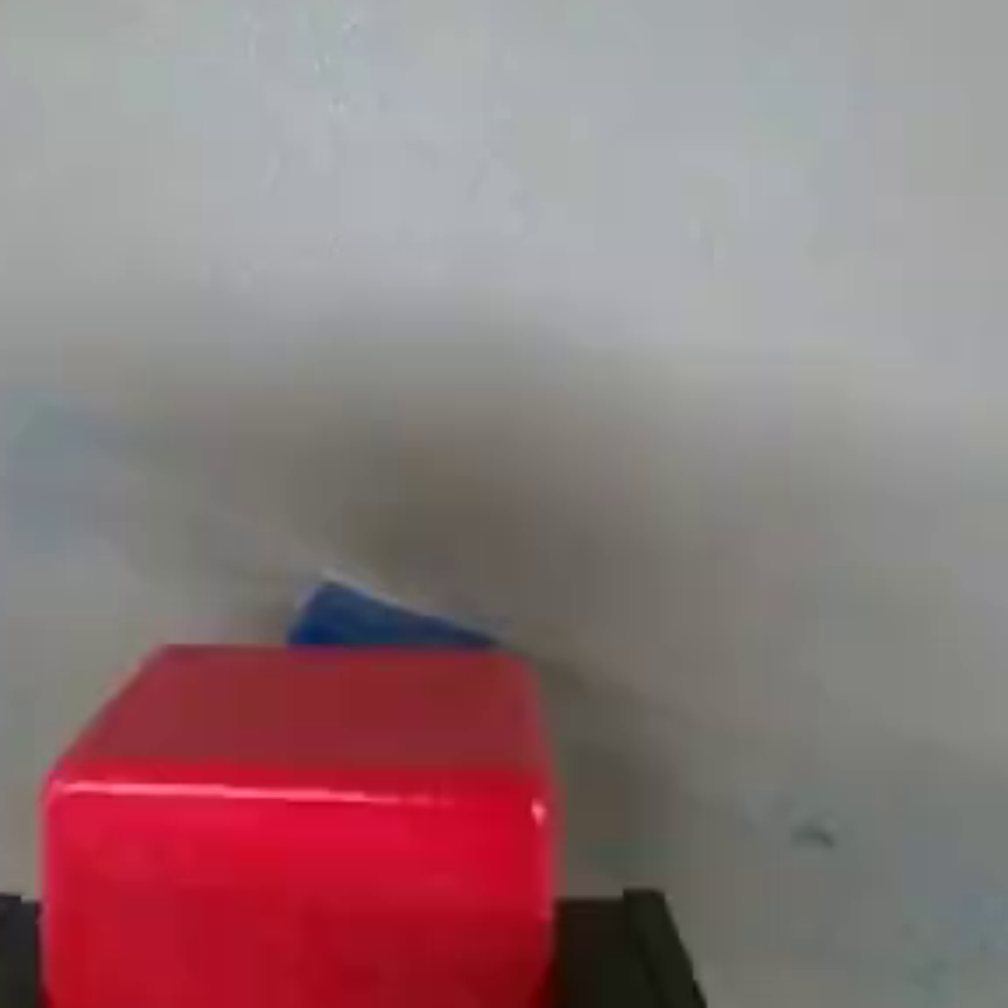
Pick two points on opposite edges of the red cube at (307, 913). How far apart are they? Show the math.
True size ~ 4.4 cm
Edge pixels: (40, 904), (554, 922)
Apparent size = sqrt((554 - 40)**2 + (922 - 904)**2) = 514 px
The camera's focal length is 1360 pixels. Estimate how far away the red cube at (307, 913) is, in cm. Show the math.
Depth = focal length * true size / apparent size = 1360 * 4.4 / 514 = 11.6 cm
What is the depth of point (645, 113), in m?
0.21
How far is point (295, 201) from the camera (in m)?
0.22
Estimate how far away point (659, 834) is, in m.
0.23
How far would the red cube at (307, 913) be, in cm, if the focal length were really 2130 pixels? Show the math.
Depth = focal length * true size / apparent size = 2130 * 4.4 / 514 = 18.2 cm
